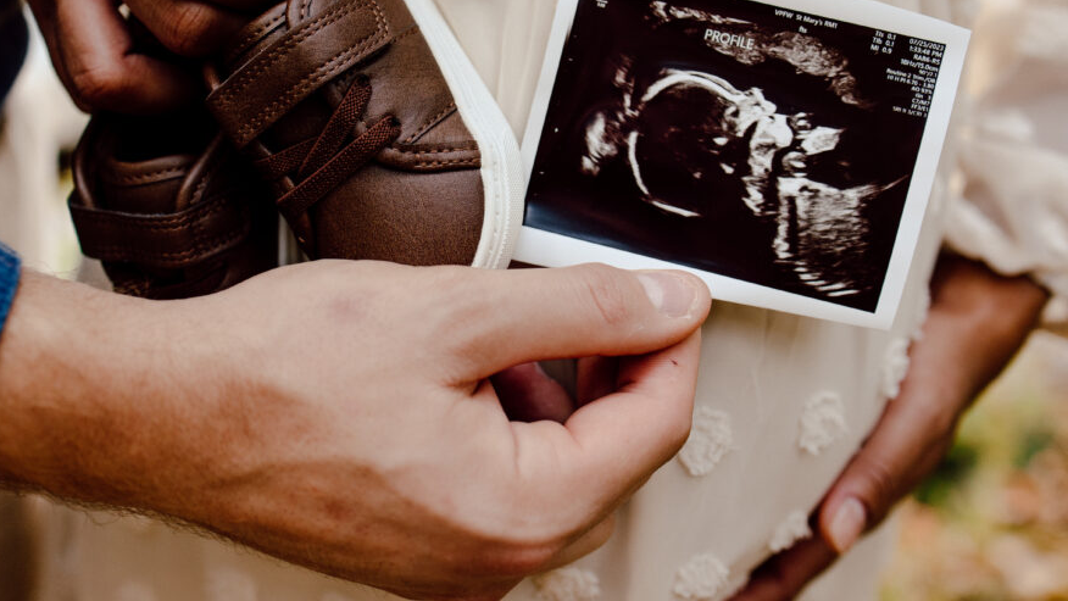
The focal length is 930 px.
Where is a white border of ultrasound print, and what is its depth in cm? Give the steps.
Position in the image: (719, 282)
Endpoints: (529, 177), (949, 121)
Size in the image = sqrt((949 - 529)^2 + (177 - 121)^2) = 424 px
Actual size ≈ 10.2 cm
Distance = focal length * actual size / size in the image = 930 * 10.2 / 424 = 22.4 cm
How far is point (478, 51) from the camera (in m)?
0.238
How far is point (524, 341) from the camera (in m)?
0.195
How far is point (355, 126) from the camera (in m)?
0.218
